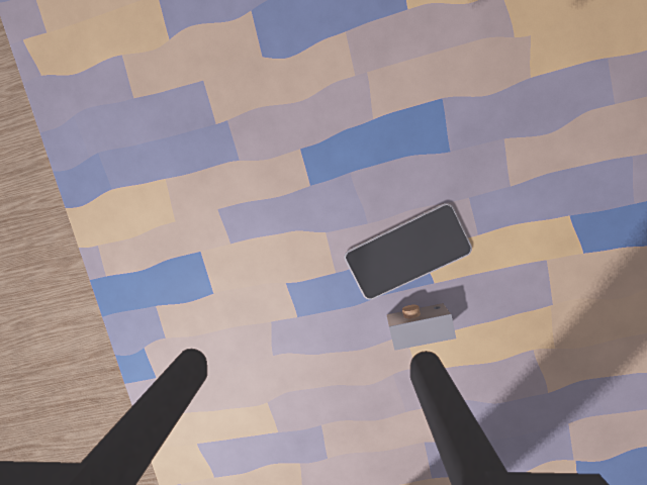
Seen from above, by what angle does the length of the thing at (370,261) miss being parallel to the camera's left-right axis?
27°
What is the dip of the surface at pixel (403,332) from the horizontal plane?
0°
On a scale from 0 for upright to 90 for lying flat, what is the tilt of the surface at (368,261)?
90°
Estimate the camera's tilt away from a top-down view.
10°
